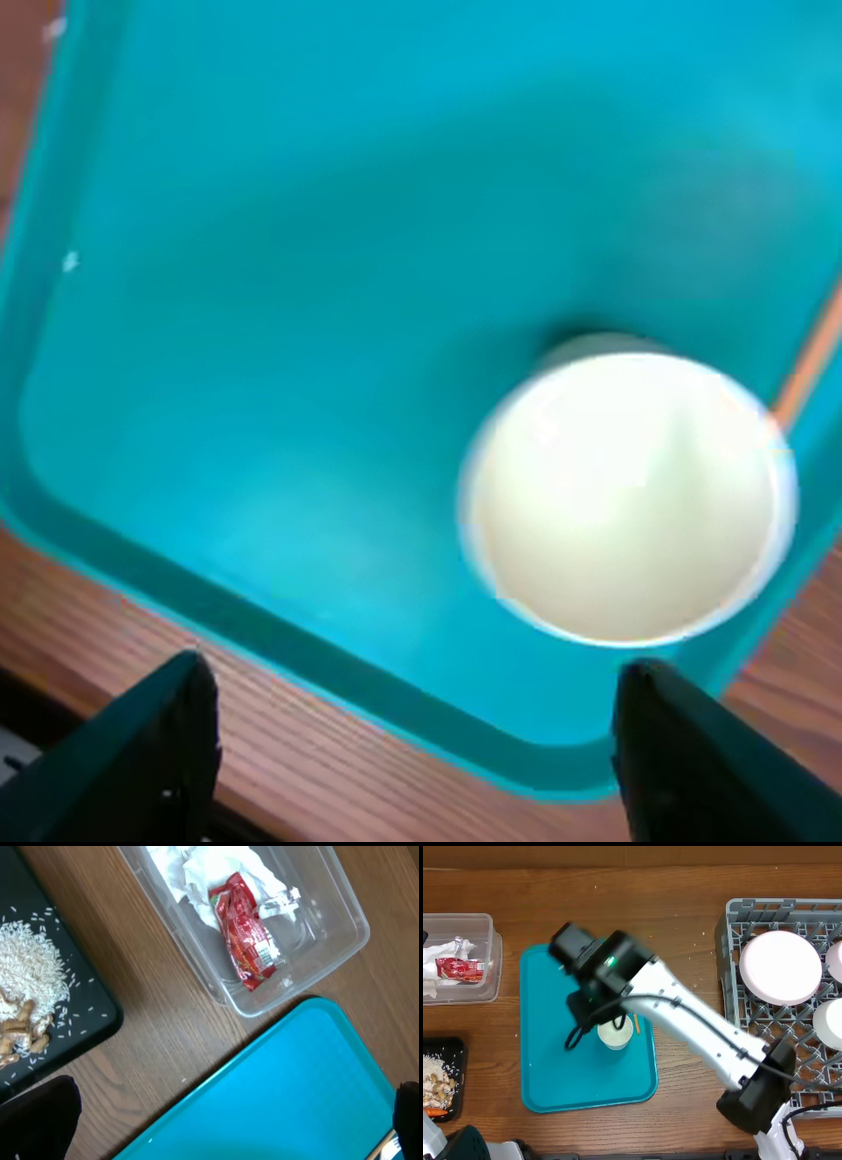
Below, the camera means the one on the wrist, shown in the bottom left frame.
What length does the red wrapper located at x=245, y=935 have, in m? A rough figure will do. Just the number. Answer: 0.12
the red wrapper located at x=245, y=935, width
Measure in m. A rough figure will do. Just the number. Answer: 0.05
